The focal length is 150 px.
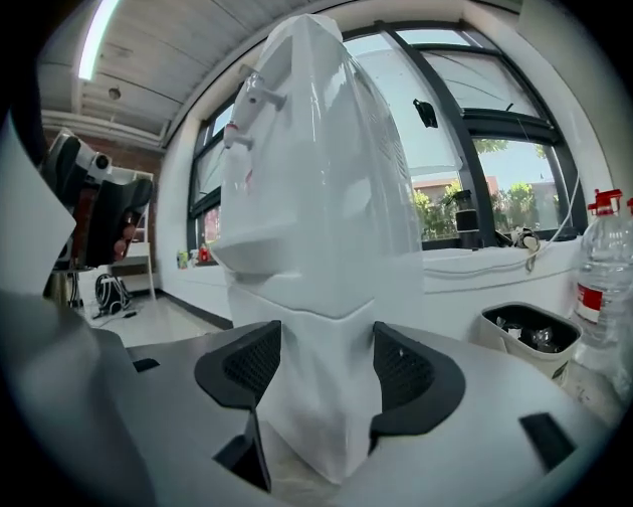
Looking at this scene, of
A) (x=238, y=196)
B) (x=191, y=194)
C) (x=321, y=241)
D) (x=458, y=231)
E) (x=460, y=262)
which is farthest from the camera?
(x=191, y=194)

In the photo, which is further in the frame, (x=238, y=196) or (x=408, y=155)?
(x=408, y=155)

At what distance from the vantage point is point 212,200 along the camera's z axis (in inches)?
52.41

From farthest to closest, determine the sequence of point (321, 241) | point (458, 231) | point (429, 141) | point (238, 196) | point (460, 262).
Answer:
1. point (429, 141)
2. point (458, 231)
3. point (460, 262)
4. point (238, 196)
5. point (321, 241)

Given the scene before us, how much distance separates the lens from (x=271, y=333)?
82 mm

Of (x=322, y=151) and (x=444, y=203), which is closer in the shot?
(x=322, y=151)

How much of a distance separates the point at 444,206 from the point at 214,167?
205.7 centimetres

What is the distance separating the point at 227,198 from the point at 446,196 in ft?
2.91

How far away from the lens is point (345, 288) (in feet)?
0.28

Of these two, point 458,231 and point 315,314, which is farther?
point 458,231

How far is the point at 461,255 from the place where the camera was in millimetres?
361

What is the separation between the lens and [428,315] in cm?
36.1

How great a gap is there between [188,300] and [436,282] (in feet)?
5.59

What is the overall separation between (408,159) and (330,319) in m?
0.90

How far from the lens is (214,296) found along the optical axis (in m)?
0.83

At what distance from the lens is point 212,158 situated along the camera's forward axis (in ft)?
4.66

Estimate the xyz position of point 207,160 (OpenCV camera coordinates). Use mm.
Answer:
(-1359, -1140, 1485)

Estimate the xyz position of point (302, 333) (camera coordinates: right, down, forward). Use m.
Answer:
(-0.009, 0.053, 0.093)

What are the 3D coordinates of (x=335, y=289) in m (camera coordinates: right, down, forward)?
(0.010, 0.019, 0.081)

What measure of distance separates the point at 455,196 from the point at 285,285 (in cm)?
75.9

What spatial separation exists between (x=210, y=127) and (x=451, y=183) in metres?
2.98

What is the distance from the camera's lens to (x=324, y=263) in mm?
83

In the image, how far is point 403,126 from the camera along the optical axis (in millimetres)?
623
